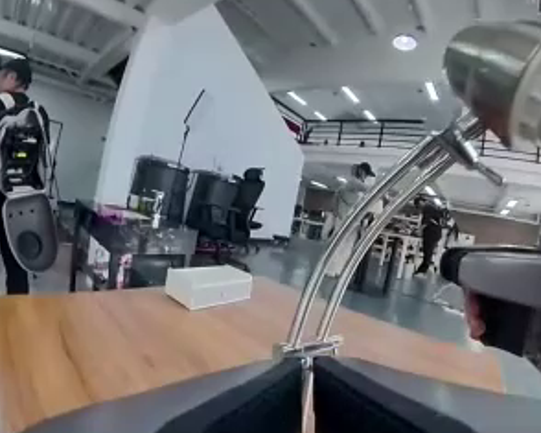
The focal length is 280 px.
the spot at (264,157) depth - 5.24 meters
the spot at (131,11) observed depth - 2.65 meters
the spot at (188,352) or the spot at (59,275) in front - the spot at (188,352)
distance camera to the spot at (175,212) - 3.21 meters
